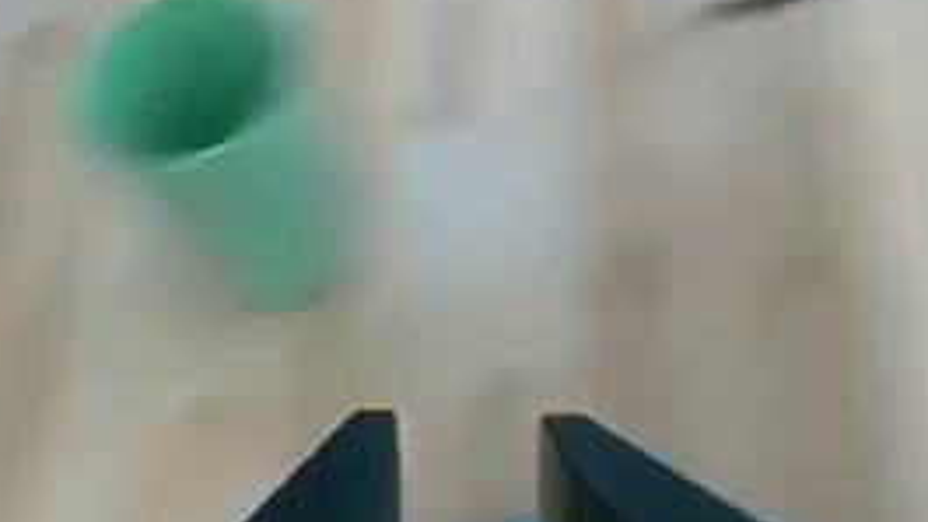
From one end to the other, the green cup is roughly 126 mm.
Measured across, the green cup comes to 64 mm.
